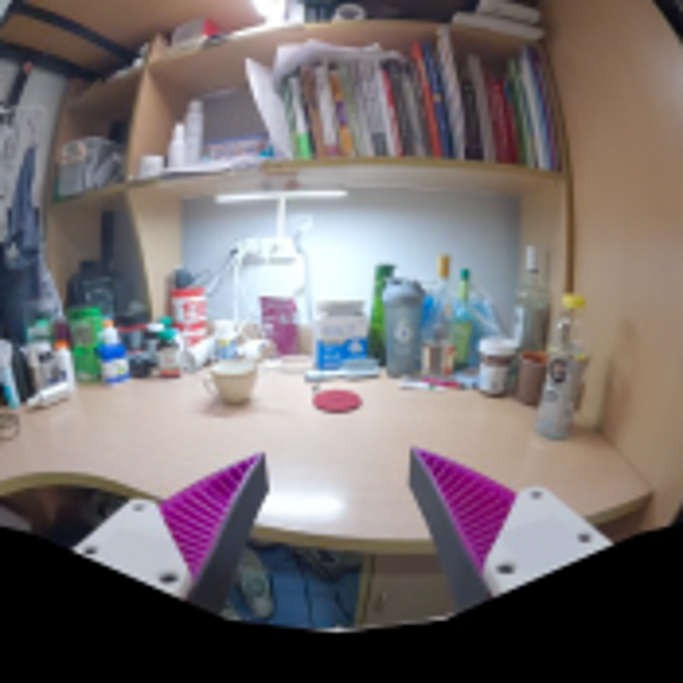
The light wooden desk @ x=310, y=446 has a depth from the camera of 0.500 m.
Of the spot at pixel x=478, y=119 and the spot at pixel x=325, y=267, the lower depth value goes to the spot at pixel x=478, y=119.
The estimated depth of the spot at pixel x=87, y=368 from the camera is 0.644 m.
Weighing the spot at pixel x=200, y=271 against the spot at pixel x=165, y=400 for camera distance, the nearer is the spot at pixel x=165, y=400.
